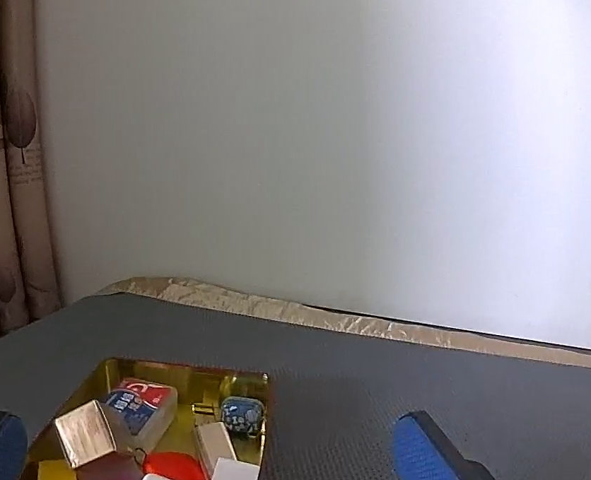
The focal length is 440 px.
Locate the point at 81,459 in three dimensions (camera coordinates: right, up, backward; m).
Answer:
(-0.146, -0.153, -0.248)

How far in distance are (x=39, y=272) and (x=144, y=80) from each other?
51.0 centimetres

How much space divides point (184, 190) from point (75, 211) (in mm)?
301

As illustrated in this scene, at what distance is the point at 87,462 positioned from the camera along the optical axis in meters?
0.25

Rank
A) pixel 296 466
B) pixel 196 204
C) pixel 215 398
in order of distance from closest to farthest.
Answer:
pixel 296 466 < pixel 215 398 < pixel 196 204

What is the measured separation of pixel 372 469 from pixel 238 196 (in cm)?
50.4

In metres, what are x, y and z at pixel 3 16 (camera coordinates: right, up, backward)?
(-0.621, 0.548, -0.732)

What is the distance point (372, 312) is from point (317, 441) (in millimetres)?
339

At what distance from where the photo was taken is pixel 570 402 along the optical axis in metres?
0.44

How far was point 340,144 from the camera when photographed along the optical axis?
654 mm

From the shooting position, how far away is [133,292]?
2.387ft

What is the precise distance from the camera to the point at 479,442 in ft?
1.24

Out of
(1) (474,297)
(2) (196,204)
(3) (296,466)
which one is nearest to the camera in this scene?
(3) (296,466)

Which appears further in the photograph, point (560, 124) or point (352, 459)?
point (560, 124)

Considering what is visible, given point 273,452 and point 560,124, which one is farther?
point 560,124

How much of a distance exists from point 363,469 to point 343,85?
52.1 cm

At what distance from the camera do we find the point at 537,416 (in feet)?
1.37

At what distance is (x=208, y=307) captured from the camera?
70.1 cm

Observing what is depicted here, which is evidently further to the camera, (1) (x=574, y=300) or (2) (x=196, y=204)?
(2) (x=196, y=204)

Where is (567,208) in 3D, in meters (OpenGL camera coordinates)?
(0.408, 0.059, -0.553)

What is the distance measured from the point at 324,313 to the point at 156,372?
0.32 m

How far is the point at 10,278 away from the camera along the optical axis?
2.675 ft

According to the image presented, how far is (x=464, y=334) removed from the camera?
2.018 feet
